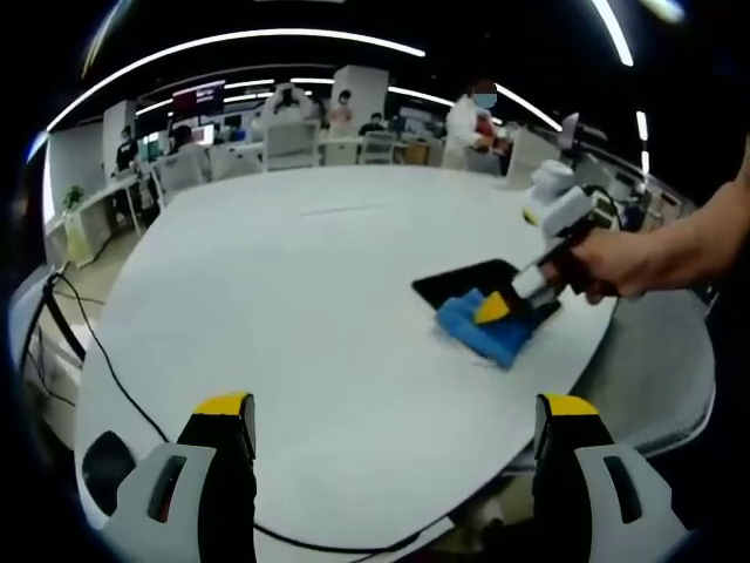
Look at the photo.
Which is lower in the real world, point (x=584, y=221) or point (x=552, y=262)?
point (x=552, y=262)
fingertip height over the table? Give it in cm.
9.7 centimeters
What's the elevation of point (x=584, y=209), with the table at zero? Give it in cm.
18.4 centimeters
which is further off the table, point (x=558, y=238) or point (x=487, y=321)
point (x=558, y=238)
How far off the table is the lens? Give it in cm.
21.1 centimeters
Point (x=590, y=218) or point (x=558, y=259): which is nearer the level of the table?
point (x=558, y=259)
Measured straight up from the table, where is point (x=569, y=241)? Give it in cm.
14.9 centimeters
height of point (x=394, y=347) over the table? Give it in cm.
0.0 centimeters
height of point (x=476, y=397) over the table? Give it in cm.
0.0 centimeters
